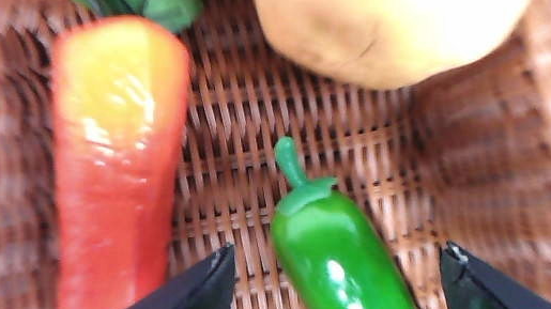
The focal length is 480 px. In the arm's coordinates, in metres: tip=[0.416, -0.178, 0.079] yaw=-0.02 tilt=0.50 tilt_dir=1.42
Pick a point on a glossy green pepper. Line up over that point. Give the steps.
Glossy green pepper: pixel (358, 300)
Spot straight below the gripper: (337, 271)
Offset right in the picture: about 0.006 m
Offset up in the picture: about -0.009 m
Picture right, in the arm's axes = (cos(yaw), sin(yaw)) = (cos(-0.02), sin(-0.02)) = (1.000, -0.020)
Picture up, in the arm's axes = (-sin(yaw), cos(yaw)) = (0.020, 1.000)
Move = offset right * picture right + offset up * picture up = 0.006 * (1.000, -0.020) + (-0.009) * (0.020, 1.000) = (0.006, -0.009) m
Goal = tip + move = (0.416, -0.178) + (0.006, -0.009) = (0.422, -0.187) m
Length of the move = sqrt(0.006^2 + (-0.009)^2) = 0.011 m
Already lined up (within 0.02 m)? 0.011 < 0.02, so yes
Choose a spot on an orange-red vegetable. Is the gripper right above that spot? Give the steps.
Orange-red vegetable: pixel (112, 161)
Spot straight below the gripper: (337, 271)
Offset right in the picture: about -0.066 m
Offset up in the picture: about 0.033 m
Picture right, in the arm's axes = (cos(yaw), sin(yaw)) = (cos(-0.02), sin(-0.02)) = (1.000, -0.020)
Picture up, in the arm's axes = (-sin(yaw), cos(yaw)) = (0.020, 1.000)
Move = offset right * picture right + offset up * picture up = -0.066 * (1.000, -0.020) + 0.033 * (0.020, 1.000) = (-0.065, 0.034) m
Goal = tip + move = (0.416, -0.178) + (-0.065, 0.034) = (0.351, -0.144) m
Length of the move = sqrt((-0.065)^2 + 0.034^2) = 0.073 m
Lined up (within 0.02 m)? 0.073 >= 0.02, so no
